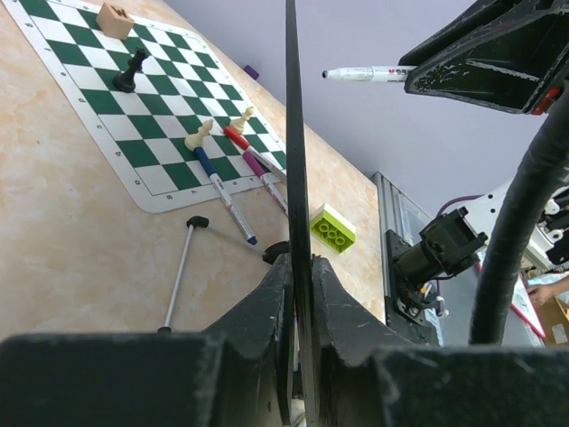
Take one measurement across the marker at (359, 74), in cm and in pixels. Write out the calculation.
True span ≈ 5.3 cm
Edges: (321, 74), (407, 74)
Apparent span = 407 − 321 = 86 px
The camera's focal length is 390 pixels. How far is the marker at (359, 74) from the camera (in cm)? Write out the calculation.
Depth = focal length × true span / apparent span = 390 × 5.3 / 86 = 24.0 cm
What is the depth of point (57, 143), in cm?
36.0
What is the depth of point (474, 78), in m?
0.242
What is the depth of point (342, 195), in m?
0.720
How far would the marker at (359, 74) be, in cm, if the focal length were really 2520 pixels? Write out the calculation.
Depth = focal length × true span / apparent span = 2520 × 5.3 / 86 = 155.3 cm
